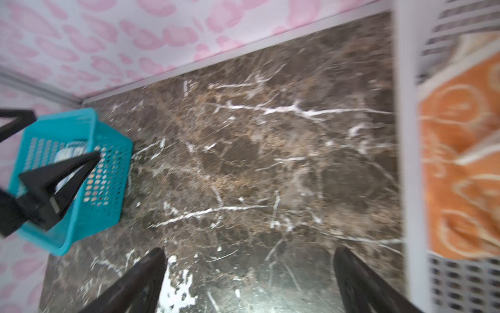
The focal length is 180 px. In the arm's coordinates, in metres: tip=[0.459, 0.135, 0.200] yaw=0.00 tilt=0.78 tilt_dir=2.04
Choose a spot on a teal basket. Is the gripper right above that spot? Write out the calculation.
Teal basket: at (94, 211)
Where the gripper would land: (299, 218)
Gap right in the picture ≈ -0.394 m
Gap up in the picture ≈ 0.006 m
Picture right, in the arm's axes = (cos(yaw), sin(yaw)) = (cos(0.00), sin(0.00)) = (1.000, 0.000)
Picture up, in the arm's axes = (-sin(yaw), cos(yaw)) = (0.000, 1.000)
Move = gap right × picture right + gap up × picture up = -0.394 × (1.000, 0.000) + 0.006 × (0.000, 1.000) = (-0.394, 0.006) m
Goal = tip + move = (0.459, 0.135) + (-0.394, 0.006) = (0.065, 0.141) m
Length of the move = √((-0.394)² + 0.006²) = 0.394 m
Lined up (within 0.02 m)? 0.394 ≥ 0.02, so no
